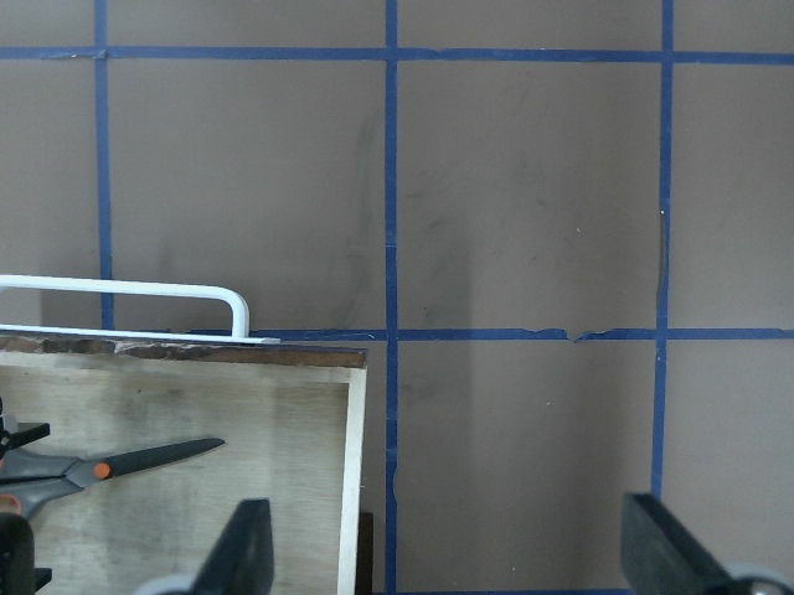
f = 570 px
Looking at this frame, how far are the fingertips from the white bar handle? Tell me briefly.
I estimate 30.1 cm.
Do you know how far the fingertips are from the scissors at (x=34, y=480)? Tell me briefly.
That's about 33.0 cm.
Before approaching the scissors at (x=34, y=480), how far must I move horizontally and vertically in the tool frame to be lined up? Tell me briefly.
It's 24.8 cm left and 7.8 cm down.
